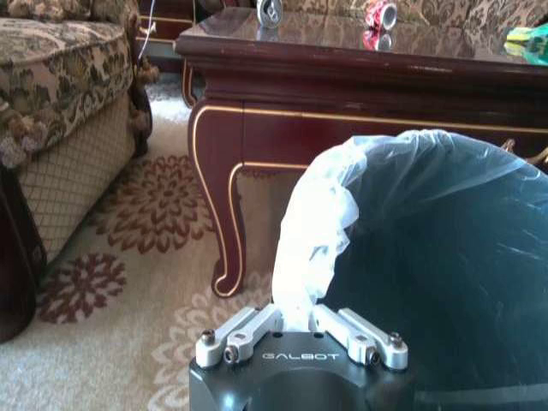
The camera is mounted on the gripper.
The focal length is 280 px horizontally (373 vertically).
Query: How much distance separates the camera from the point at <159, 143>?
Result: 144.0 centimetres.
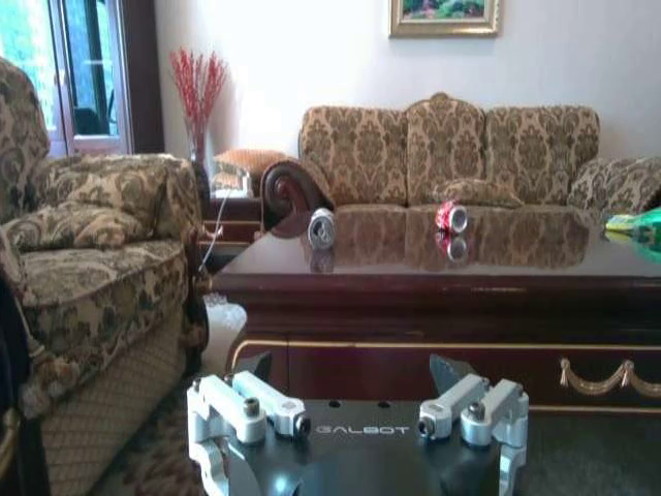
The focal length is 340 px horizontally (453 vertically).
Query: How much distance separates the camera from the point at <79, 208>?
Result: 109.2 centimetres.
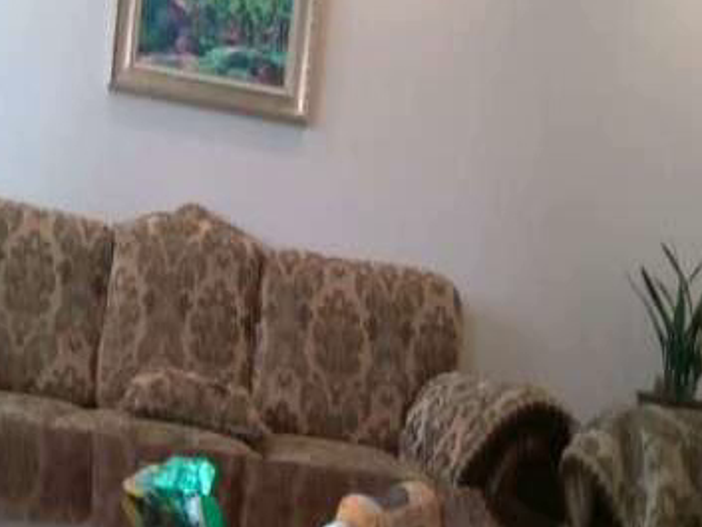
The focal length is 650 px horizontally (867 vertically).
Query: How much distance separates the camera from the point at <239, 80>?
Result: 266.5 centimetres.
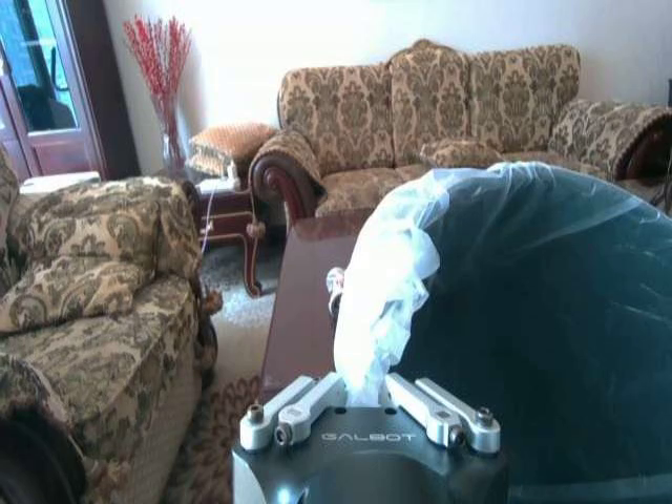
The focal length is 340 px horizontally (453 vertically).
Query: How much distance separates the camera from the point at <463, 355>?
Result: 24.5 centimetres.
